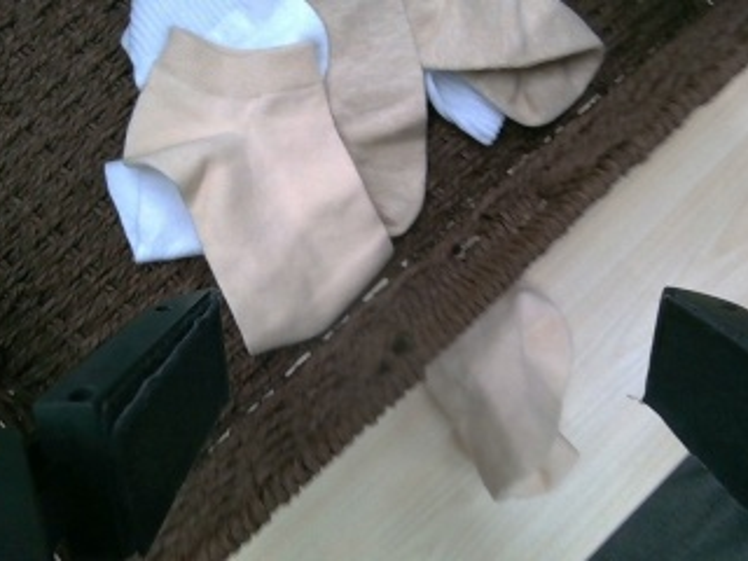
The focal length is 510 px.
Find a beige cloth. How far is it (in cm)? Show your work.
Location: (499, 372)
Edges: (456, 432), (569, 366)
Apparent size = √((569 - 456)² + (432 - 366)²) = 131 px
Real size ≈ 7.1 cm
Distance from the camera = focal length × real size / apparent size = 510 × 7.1 / 131 = 27.6 cm
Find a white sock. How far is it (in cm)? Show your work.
Location: (461, 106)
Edges: (426, 74), (497, 135)
Apparent size = √((497 - 426)² + (135 - 74)²) = 94 px
Real size ≈ 4.5 cm
Distance from the camera = focal length × real size / apparent size = 510 × 4.5 / 94 = 24.4 cm
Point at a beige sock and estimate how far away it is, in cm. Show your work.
Location: (232, 132)
Edges: (191, 35), (311, 335)
Apparent size = √((311 - 191)² + (335 - 35)²) = 323 px
Real size ≈ 14.2 cm
Distance from the camera = focal length × real size / apparent size = 510 × 14.2 / 323 = 22.4 cm
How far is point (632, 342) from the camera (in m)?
0.279
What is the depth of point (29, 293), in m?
0.236
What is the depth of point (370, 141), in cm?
24.0
